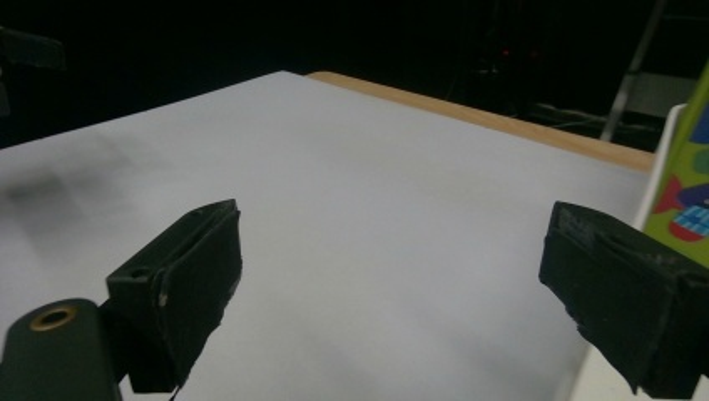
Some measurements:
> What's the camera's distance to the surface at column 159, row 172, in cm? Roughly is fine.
roughly 38 cm
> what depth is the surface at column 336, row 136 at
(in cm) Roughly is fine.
roughly 44 cm
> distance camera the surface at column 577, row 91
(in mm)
roughly 1914 mm
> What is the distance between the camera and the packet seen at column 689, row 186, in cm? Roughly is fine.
roughly 22 cm
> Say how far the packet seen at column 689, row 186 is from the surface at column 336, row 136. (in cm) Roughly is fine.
roughly 32 cm
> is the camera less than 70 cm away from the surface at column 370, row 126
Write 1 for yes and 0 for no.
1
